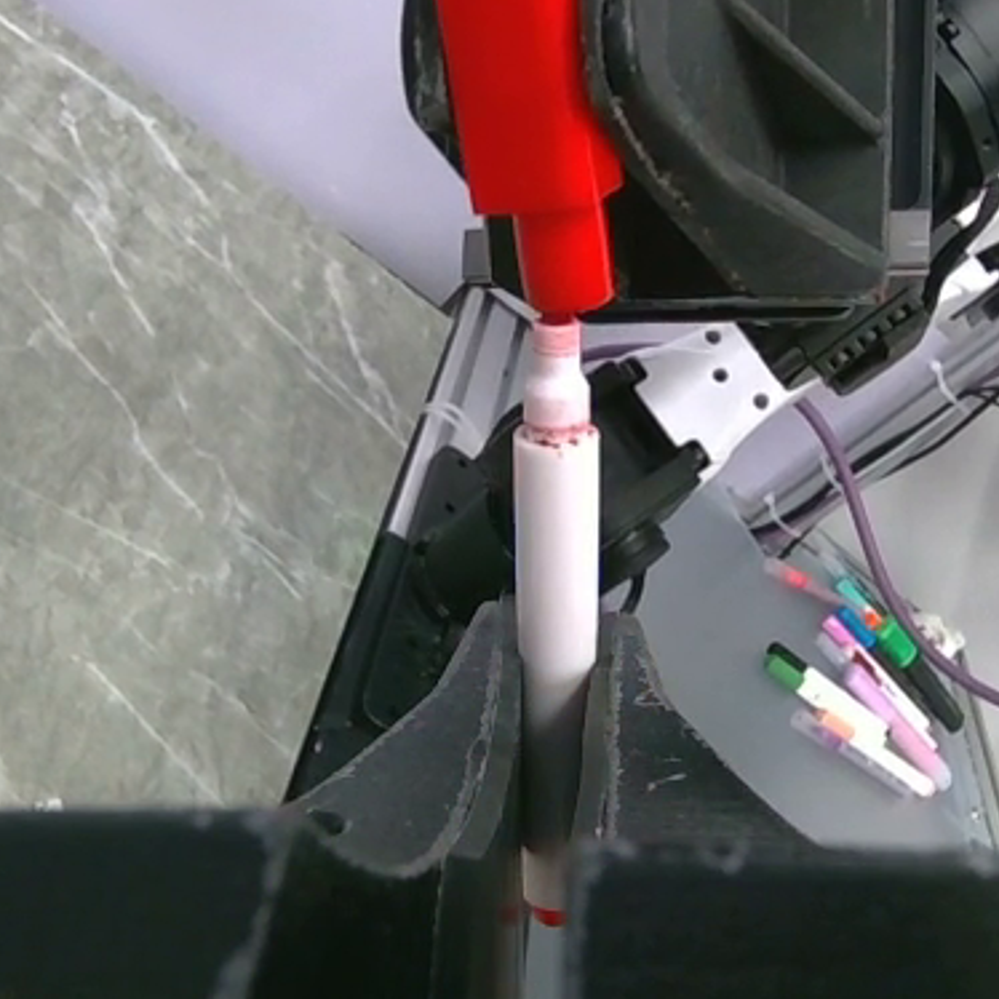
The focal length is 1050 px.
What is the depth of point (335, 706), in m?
0.440
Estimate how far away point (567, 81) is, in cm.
9.1
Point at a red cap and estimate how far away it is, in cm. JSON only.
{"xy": [540, 156], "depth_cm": 9.4}
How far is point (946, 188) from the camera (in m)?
0.269
